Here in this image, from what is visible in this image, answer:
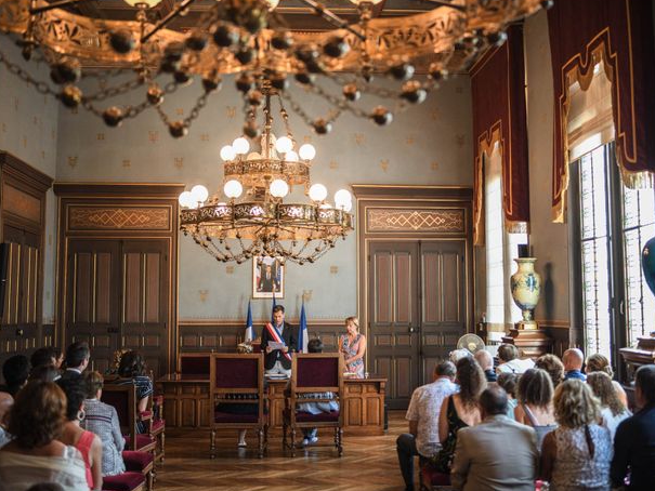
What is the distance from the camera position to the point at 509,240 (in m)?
11.2

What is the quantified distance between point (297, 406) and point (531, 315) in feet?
10.5

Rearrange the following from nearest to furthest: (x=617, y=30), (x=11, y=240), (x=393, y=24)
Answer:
(x=393, y=24)
(x=617, y=30)
(x=11, y=240)

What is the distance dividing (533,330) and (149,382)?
4.88 m

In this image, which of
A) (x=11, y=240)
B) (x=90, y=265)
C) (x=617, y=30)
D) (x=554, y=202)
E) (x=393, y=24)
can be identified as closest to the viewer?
(x=393, y=24)

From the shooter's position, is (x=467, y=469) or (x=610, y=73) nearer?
(x=467, y=469)

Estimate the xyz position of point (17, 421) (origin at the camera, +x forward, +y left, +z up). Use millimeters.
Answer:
(3154, 1300, -739)

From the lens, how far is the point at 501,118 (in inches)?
423

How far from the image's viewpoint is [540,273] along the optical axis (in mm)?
9742

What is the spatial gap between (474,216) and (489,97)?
2.00 m

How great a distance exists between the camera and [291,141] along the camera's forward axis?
7928mm

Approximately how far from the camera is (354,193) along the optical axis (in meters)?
12.6

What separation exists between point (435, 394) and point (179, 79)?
314 centimetres

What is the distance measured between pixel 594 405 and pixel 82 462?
248cm

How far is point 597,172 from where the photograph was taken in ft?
27.9

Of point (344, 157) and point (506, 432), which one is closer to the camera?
point (506, 432)

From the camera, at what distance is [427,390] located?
557cm

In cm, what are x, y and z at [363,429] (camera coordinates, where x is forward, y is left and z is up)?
(941, -45, -230)

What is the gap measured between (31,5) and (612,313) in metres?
6.55

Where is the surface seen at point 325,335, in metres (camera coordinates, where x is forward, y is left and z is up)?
(12.34, 0.04, -1.48)

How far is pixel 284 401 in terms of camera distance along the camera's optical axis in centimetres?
927

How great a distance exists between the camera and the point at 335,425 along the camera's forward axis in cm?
812

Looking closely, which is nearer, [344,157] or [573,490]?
[573,490]
